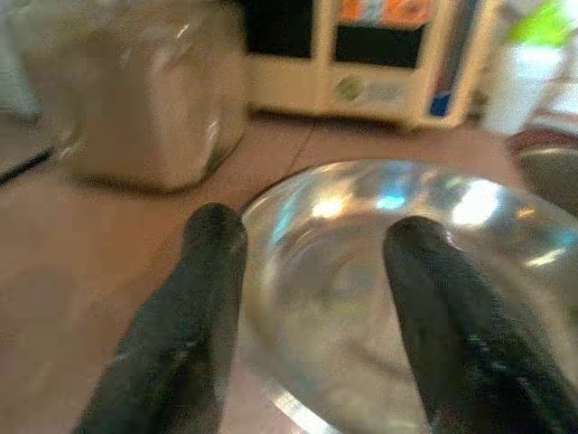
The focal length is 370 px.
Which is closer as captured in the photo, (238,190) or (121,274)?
(121,274)

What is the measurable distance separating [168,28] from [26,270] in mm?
149

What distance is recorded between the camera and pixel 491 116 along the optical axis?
354mm

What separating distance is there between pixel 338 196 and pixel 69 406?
0.176 meters

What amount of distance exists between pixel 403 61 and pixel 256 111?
0.467ft

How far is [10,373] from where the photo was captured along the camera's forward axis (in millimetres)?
150

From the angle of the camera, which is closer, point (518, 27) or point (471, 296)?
point (471, 296)

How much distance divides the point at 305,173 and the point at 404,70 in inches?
5.03

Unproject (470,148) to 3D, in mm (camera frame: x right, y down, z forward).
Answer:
(160, -62, 328)

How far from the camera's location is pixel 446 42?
27.1cm

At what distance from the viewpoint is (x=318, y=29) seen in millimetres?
282

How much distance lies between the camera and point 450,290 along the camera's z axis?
2.67 inches

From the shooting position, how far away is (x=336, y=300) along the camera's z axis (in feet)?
0.593

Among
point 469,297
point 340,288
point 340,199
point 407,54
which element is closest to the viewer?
point 469,297

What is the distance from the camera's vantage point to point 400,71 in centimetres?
28.8

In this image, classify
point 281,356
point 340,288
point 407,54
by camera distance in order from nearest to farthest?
point 281,356 → point 340,288 → point 407,54

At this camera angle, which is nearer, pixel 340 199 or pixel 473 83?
pixel 340 199

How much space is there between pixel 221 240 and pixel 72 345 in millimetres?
124

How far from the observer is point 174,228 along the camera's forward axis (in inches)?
8.88

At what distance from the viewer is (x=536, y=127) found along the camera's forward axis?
37.1 centimetres

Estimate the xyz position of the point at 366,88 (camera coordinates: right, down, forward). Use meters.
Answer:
(0.060, -0.106, 0.300)

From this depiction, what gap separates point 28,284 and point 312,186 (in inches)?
6.56

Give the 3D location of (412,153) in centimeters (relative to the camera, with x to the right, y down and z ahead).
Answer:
(10.2, -5.5, 31.4)
